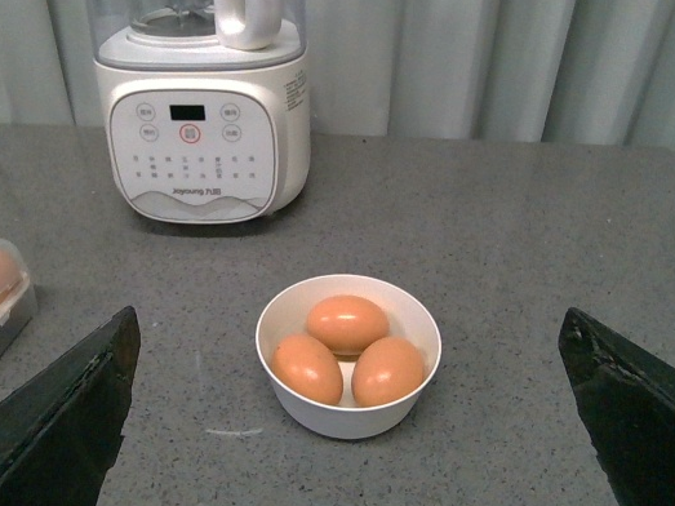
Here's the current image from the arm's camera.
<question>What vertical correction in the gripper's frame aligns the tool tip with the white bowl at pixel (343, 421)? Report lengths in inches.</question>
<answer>It's 7.4 in down in the gripper's frame.</answer>
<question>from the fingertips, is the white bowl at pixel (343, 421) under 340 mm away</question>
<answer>Yes.</answer>
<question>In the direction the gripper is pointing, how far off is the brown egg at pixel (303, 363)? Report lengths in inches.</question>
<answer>6.0 in ahead.</answer>
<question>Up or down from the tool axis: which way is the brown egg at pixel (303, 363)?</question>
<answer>The gripper should go down.</answer>
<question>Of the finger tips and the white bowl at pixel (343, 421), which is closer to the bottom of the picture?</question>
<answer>The white bowl at pixel (343, 421) is closer to the bottom edge than the finger tips.</answer>
